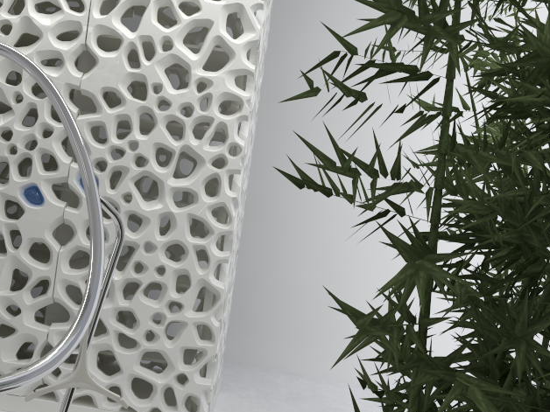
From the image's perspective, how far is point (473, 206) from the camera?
1740 mm

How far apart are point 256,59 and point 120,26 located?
818 mm

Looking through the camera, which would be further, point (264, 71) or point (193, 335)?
point (264, 71)

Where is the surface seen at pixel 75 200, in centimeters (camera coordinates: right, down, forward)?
(-132, -4, 507)

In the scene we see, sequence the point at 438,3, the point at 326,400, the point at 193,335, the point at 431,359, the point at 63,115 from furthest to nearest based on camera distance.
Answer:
the point at 438,3 → the point at 326,400 → the point at 193,335 → the point at 63,115 → the point at 431,359

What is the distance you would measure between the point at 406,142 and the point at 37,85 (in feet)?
10.2

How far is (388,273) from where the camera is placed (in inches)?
266

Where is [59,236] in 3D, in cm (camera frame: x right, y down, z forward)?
(-135, 19, 478)

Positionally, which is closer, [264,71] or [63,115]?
[63,115]

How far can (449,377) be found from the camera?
150cm

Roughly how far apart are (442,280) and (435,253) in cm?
16

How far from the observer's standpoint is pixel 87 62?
4.90m

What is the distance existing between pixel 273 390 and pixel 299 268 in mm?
1174

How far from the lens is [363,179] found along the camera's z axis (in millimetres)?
6759

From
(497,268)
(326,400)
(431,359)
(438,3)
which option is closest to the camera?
(431,359)

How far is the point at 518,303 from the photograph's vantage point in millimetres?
1993

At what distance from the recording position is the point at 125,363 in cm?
450

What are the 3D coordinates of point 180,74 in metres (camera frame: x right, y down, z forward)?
(-0.68, -0.95, 5.63)

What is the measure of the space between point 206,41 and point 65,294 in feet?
5.58

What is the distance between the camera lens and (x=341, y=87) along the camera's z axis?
161 centimetres

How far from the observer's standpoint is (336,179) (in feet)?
22.2

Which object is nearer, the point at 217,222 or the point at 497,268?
the point at 497,268

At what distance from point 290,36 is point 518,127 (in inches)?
184
